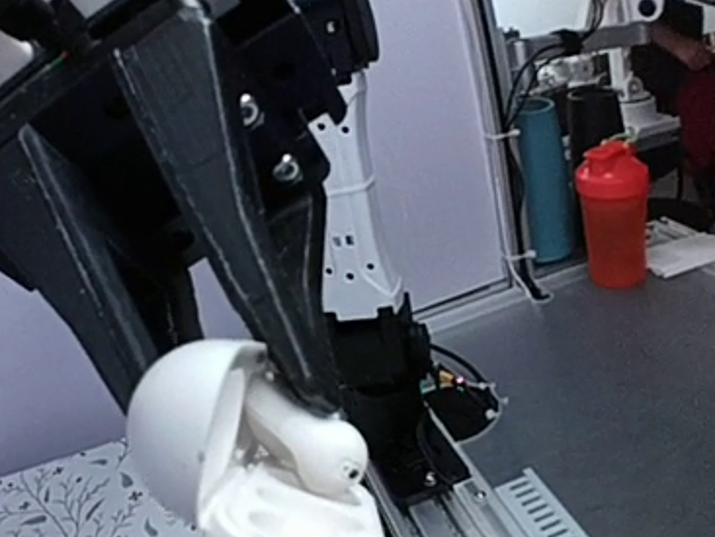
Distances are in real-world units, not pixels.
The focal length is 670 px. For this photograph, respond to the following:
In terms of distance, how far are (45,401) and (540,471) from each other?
0.564m

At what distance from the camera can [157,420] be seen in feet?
0.265

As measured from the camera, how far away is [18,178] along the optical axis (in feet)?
0.405

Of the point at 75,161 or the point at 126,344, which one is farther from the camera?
the point at 75,161

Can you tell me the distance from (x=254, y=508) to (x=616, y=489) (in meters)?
0.494

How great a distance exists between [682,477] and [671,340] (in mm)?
210

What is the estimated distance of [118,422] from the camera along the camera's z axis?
76.3cm

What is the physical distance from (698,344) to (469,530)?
33.3 centimetres

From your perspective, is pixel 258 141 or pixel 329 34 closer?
pixel 258 141

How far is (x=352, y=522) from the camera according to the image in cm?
9.2

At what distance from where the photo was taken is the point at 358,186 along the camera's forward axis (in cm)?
50.0

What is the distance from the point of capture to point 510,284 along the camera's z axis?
0.854m

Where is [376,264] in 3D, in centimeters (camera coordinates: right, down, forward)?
(1.4, -0.3, 51.9)

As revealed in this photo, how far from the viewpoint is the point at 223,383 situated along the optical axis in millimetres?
85

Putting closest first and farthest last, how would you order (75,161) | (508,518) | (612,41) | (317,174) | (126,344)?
1. (126,344)
2. (75,161)
3. (317,174)
4. (508,518)
5. (612,41)

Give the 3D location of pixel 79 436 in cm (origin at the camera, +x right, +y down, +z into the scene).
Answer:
(-34.2, 20.7, 75.3)

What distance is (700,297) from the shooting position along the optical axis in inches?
28.35

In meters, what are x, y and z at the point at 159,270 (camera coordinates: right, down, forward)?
(-0.045, 0.000, 0.148)

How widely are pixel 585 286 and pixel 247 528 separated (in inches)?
31.18

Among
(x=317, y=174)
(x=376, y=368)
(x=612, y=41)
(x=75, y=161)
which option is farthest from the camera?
(x=612, y=41)

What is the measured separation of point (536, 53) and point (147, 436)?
2.500ft

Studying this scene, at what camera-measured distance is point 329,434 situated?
0.107 m

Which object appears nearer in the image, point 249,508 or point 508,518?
point 249,508
